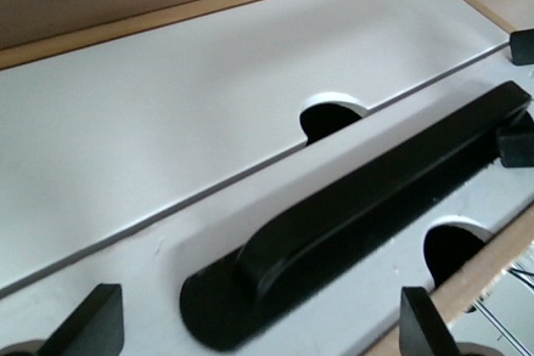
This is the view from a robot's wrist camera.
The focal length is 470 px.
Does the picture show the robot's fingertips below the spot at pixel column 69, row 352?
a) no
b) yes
a)

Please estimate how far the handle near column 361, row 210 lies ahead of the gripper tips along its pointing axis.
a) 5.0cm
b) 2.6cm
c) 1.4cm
b)

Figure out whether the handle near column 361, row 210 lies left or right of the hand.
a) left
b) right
b)

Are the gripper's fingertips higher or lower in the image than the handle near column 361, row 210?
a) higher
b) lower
b)

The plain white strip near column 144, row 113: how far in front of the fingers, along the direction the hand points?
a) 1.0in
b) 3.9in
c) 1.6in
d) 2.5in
d)

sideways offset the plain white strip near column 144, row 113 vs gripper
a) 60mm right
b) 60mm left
b)

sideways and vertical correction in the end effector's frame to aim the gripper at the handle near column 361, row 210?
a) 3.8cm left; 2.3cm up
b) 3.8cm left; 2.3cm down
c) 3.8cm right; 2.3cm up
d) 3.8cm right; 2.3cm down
c)

